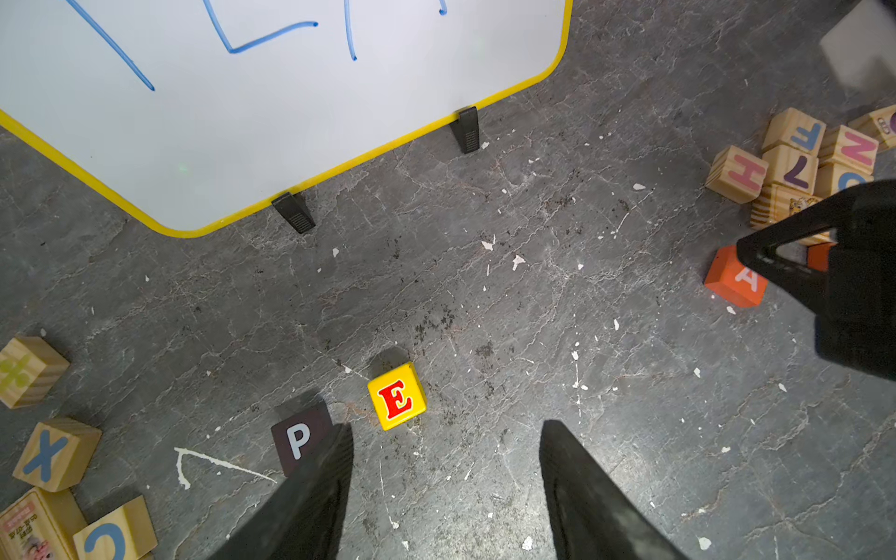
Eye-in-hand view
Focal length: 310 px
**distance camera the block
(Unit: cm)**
Depth: 21.6cm.

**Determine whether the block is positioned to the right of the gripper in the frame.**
Yes.

